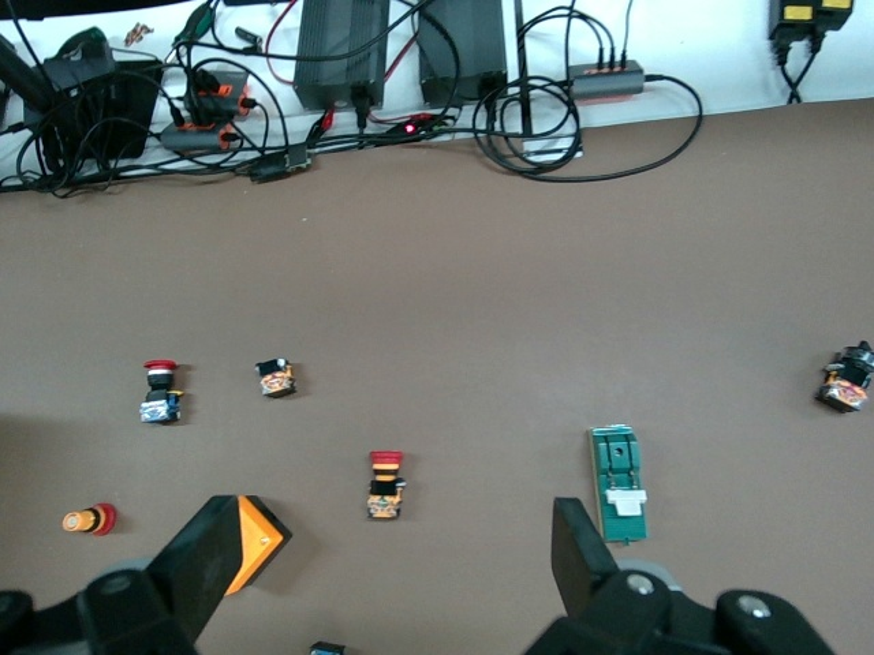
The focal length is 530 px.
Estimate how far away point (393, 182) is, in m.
0.734
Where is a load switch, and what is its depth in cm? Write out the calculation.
Pixel: (619, 483)
Edge pixels: (612, 425), (626, 544)
Span in pixels = sqrt((626 - 612)^2 + (544 - 425)^2) = 120 px
True span ≈ 12.4 cm
Distance = focal length * true span / span in pixels = 530 * 12.4 / 120 = 54.8 cm
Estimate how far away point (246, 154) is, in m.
0.774
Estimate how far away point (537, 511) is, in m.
0.598
